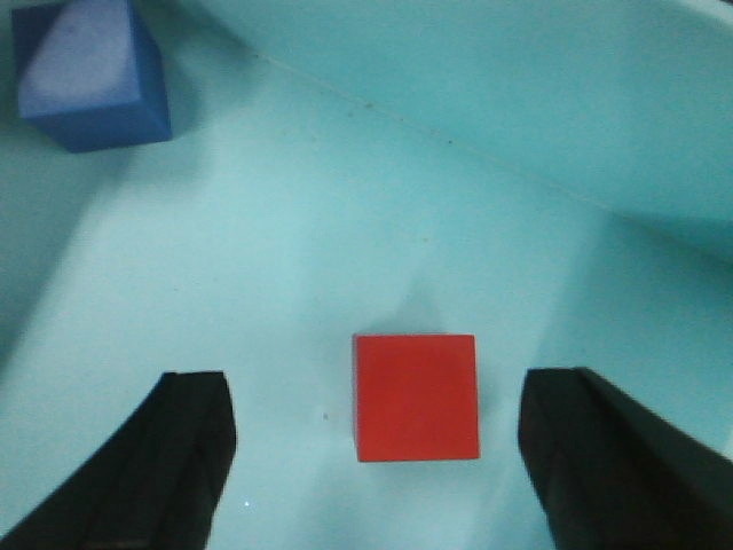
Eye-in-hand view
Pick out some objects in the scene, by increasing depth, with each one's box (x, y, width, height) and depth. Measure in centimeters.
1. red cube: [354, 335, 126, 127], 16.9 cm
2. blue cube: [13, 0, 159, 152], 17.4 cm
3. light blue plastic bin: [0, 0, 733, 550], 21.8 cm

